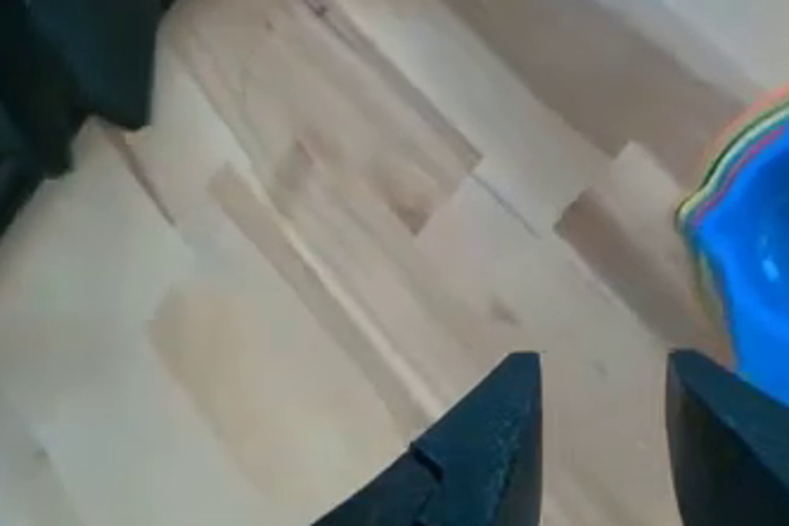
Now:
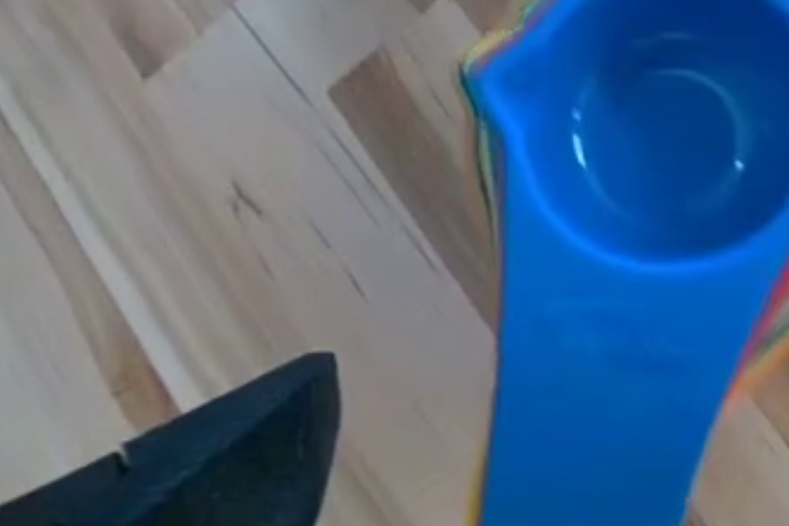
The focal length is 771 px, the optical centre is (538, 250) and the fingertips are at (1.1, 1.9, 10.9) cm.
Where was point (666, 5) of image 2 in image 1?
out of view
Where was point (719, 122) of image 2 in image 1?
out of view
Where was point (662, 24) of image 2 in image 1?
out of view
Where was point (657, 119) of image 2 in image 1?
out of view
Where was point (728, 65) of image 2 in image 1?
out of view
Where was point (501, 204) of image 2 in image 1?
[726, 310]
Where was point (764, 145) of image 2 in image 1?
out of view
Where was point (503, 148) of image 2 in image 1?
[723, 272]
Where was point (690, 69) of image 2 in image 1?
out of view
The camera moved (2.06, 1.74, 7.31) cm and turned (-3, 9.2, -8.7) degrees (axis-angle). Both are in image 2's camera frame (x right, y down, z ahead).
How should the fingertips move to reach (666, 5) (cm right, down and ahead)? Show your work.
Same point in image 1: out of view, so can't triangulate
Depth by eye ≈ 12.9 cm
Right of the camera = (x - centre x) · depth / focal length = (666 - 538) · 12.9 / 771 = 2.1 cm
Down from the camera = (y - centre y) · depth / focal length = (5 - 250) · 12.9 / 771 = -4.1 cm
From the fingertips = (right, down, depth) - fingertips = (2.1, -4.1, 12.9) - (1.1, 1.9, 10.9) = (1.0, -6.0, 2.0) cm
Between the fingers? no
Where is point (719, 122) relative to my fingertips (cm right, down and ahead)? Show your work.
Same point in image 1: out of view, so can't triangulate
Depth by eye ≈ 13.5 cm
Right of the camera = (x - centre x) · depth / focal length = (719 - 538) · 13.5 / 771 = 3.2 cm
Down from the camera = (y - centre y) · depth / focal length = (122 - 250) · 13.5 / 771 = -2.2 cm
From the fingertips = (right, down, depth) - fingertips = (3.2, -2.2, 13.5) - (1.1, 1.9, 10.9) = (2.1, -4.1, 2.6) cm
Between the fingers? no
